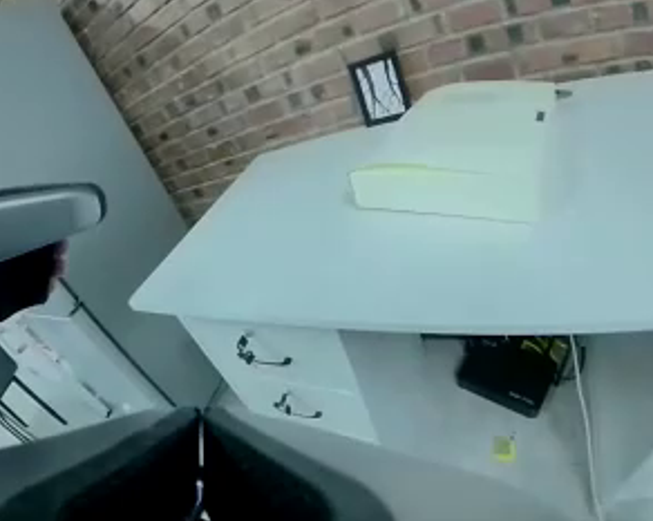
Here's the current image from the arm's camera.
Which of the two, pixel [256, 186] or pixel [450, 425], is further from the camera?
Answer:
Pixel [450, 425].
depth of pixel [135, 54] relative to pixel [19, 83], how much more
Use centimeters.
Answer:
24 centimetres.
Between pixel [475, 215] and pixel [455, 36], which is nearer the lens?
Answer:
Pixel [475, 215].
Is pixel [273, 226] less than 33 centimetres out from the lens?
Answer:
Nope.
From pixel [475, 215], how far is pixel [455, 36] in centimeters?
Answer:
48 centimetres.
